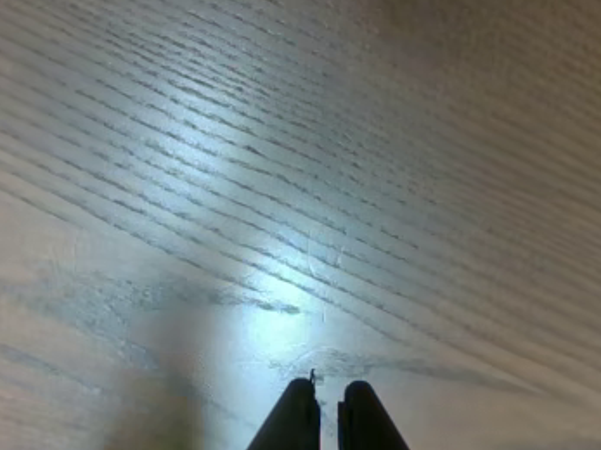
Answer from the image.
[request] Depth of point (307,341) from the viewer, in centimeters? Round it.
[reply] About 23 cm from the camera.
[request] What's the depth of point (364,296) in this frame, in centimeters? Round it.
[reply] It's 22 cm away.
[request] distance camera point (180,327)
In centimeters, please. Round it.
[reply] 23 cm.
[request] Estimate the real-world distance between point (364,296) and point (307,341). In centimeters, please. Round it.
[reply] The distance is about 3 cm.
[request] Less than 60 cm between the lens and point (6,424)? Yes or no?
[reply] yes
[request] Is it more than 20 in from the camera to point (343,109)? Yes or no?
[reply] no
